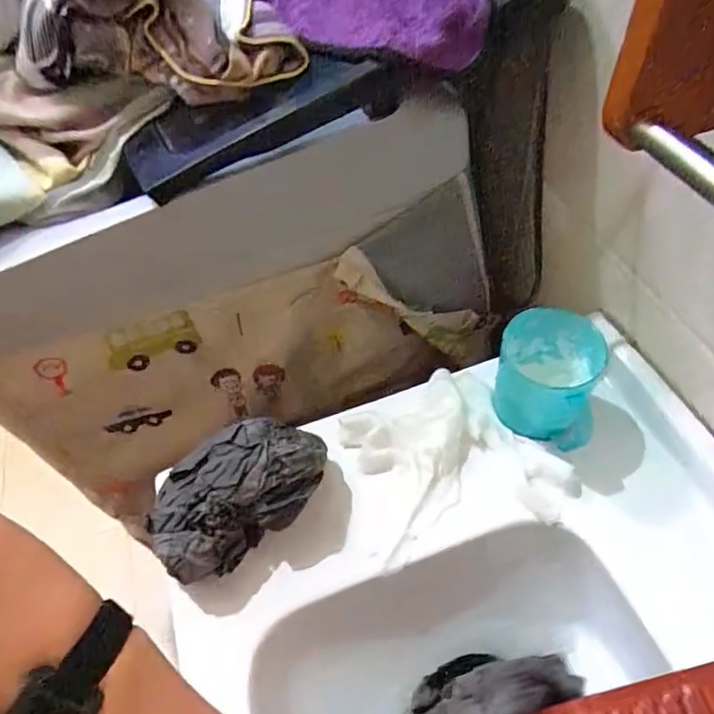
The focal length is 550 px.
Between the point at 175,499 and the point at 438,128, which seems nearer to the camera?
the point at 175,499

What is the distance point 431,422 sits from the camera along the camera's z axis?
49.0 cm

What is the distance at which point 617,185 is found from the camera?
18.64 inches

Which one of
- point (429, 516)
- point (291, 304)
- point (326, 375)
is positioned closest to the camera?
point (429, 516)

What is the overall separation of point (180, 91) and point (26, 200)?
0.524 ft

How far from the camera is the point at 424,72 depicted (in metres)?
0.439

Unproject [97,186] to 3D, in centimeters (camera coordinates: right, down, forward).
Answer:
(-23.0, -15.1, 48.7)

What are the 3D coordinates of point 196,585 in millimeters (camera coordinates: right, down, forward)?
(-126, 180, 431)

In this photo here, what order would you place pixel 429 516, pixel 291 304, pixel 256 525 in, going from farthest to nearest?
pixel 291 304 > pixel 429 516 > pixel 256 525

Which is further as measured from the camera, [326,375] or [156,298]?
[326,375]

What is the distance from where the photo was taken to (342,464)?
1.614ft

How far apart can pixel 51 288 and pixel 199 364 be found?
6.13 inches

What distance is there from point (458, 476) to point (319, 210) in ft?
0.875

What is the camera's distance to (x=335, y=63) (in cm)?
43.5

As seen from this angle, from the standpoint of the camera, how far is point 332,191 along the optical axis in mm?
489

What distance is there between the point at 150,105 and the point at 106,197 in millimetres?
89

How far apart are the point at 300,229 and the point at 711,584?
44.1cm

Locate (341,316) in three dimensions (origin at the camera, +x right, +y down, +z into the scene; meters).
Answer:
(-0.016, -0.042, 0.564)

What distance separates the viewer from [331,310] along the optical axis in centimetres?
55.6

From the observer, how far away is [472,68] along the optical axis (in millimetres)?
456

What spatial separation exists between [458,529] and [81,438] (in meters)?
0.405

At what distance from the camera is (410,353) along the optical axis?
2.063 feet
